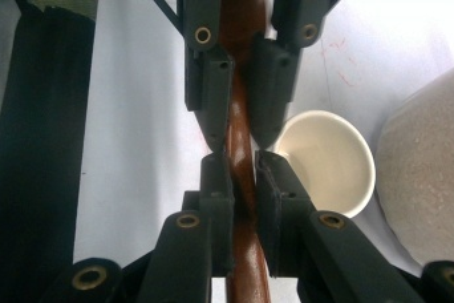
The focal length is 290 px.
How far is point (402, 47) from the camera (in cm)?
29.6
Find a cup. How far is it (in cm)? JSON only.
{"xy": [323, 146], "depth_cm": 19.0}
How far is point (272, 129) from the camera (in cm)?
10.8
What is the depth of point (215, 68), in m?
0.096
